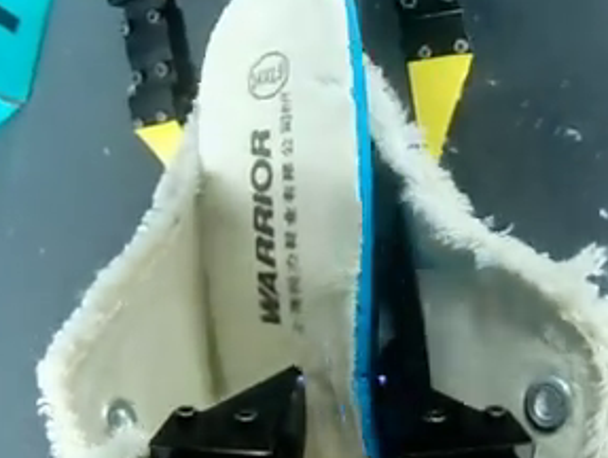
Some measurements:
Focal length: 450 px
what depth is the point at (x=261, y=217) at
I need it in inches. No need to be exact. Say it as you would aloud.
five inches
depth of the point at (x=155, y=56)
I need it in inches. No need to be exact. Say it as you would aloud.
six inches
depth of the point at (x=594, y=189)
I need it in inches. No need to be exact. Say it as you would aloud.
five inches
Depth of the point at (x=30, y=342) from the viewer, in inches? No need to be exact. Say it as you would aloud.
eight inches
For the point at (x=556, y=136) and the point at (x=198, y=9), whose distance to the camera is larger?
the point at (x=198, y=9)
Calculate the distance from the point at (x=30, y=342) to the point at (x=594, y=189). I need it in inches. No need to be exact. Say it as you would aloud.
eleven inches
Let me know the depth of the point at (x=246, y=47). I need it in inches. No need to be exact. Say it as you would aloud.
five inches
